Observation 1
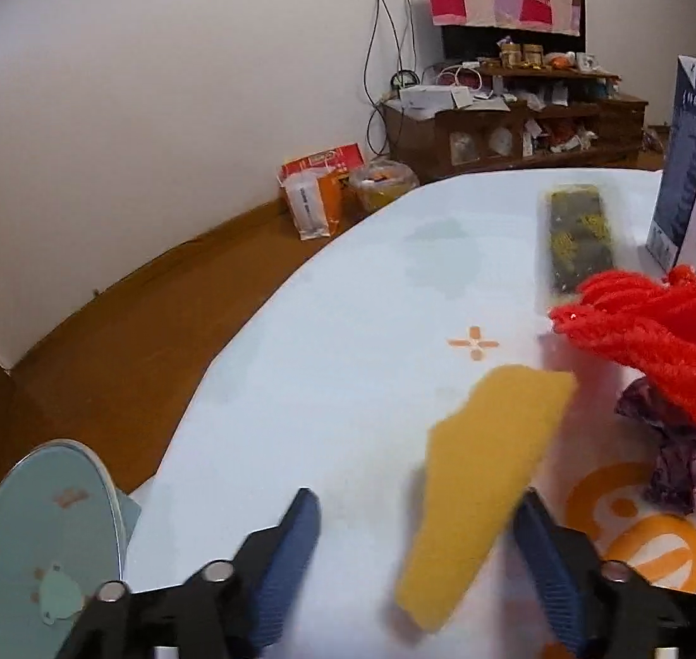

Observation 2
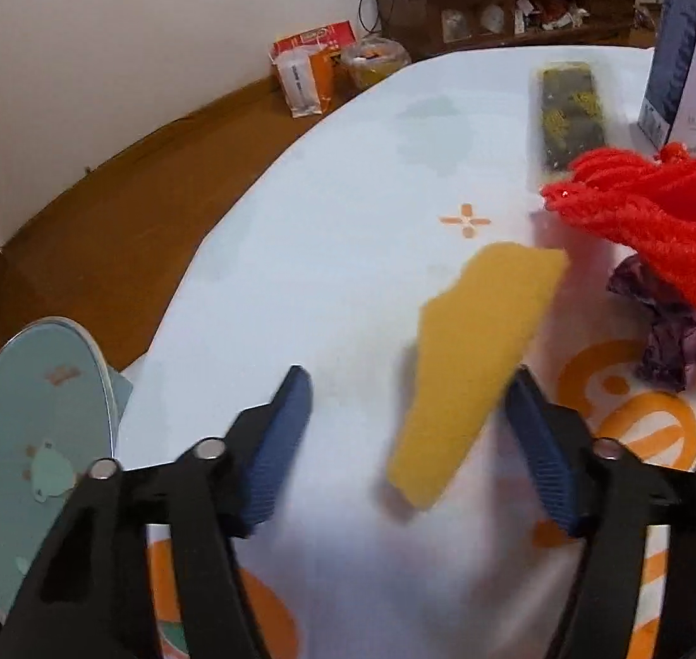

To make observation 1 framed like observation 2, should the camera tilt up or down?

down

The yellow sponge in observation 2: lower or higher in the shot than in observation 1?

higher

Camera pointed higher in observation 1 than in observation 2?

yes

